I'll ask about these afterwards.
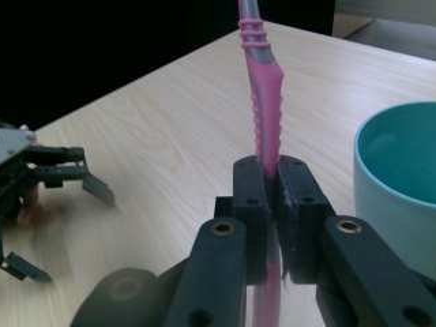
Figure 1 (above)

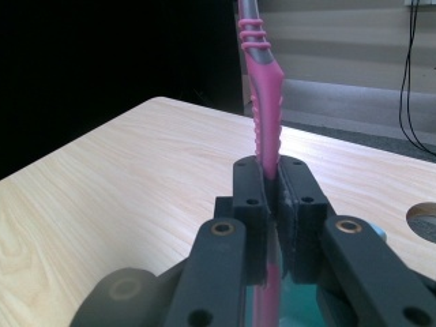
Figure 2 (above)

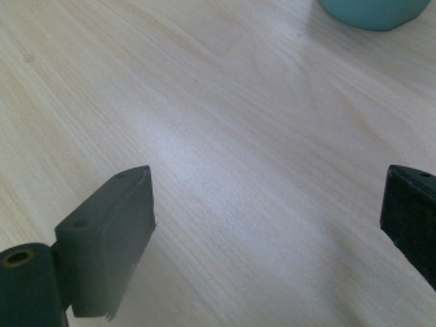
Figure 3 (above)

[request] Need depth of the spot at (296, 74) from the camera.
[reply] 6.4 in
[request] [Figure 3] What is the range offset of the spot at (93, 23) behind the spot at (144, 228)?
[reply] 4.1 in
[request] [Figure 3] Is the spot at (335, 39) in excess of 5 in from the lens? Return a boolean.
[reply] true
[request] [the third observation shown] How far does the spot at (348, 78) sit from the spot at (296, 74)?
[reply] 1.1 in
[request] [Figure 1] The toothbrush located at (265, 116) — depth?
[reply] 3.7 in
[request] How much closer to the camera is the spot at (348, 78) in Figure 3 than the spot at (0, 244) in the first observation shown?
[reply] 4.3 in
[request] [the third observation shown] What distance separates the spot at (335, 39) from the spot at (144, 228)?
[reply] 6.2 in
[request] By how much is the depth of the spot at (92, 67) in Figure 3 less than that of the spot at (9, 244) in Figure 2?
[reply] 7.6 in
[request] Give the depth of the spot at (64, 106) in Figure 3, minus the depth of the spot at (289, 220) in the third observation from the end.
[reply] 3.4 in
